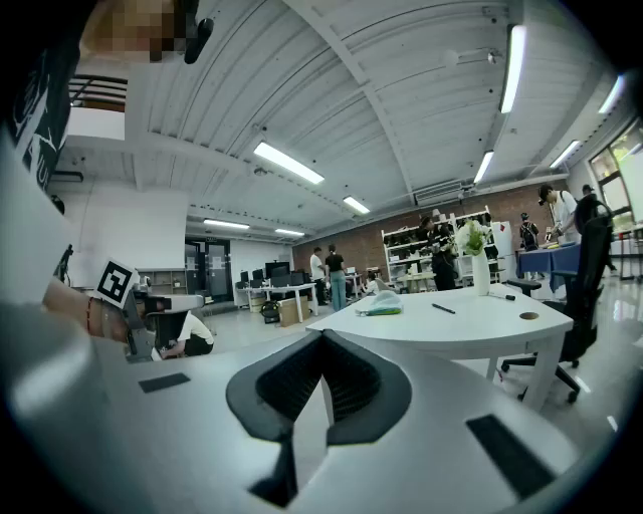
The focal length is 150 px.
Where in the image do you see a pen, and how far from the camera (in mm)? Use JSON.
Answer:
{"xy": [441, 308], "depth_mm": 467}

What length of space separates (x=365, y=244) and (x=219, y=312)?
5.415 m

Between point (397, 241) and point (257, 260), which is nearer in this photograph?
point (397, 241)

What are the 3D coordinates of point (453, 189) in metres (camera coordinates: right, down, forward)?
(3.389, -1.757, 3.032)

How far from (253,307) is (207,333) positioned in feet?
9.436

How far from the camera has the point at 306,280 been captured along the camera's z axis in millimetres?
3576

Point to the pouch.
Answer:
(383, 304)

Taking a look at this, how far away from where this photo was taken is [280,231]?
5002 millimetres

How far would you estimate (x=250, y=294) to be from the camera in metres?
4.511

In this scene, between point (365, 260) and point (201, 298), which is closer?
point (201, 298)

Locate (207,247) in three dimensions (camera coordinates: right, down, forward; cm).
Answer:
(-402.7, -33.0, 457.9)

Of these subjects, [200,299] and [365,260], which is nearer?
[200,299]

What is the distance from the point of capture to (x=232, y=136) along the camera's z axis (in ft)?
5.049

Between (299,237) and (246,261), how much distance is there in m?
2.191

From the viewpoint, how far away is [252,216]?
13.680ft

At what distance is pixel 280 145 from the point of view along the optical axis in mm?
1906

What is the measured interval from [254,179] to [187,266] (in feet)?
12.907

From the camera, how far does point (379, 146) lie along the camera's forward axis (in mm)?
2109

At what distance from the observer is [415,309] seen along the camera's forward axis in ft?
1.795
